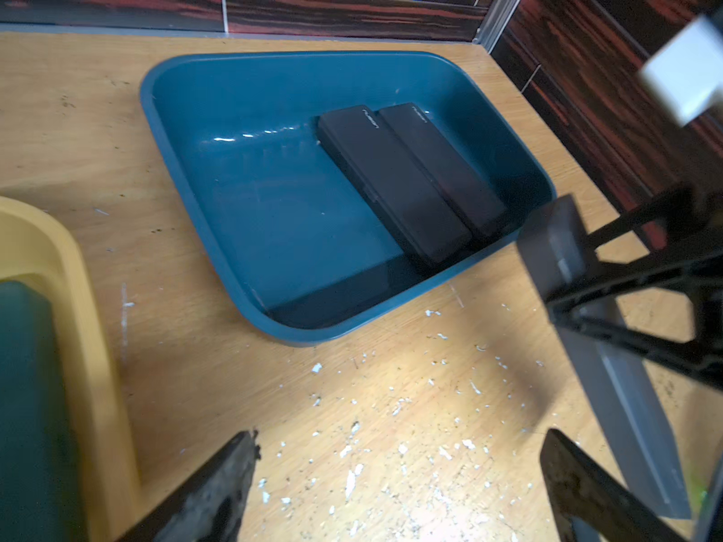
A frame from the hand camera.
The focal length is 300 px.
[INFO] distance camera to the point at (412,208) (inches): 12.2
[INFO] depth of the point at (688,57) (inches): 4.2
[INFO] measured depth of the point at (545,23) (inches): 20.9
[INFO] measured distance the point at (688,57) to the point at (201,307) (inches): 12.0
[INFO] real distance the point at (412,208) to the point at (223,192) (inches): 7.0
[INFO] the point at (534,243) to the point at (636,217) dist (inches): 3.3
[INFO] the point at (201,307) distance to camera (inches): 9.7
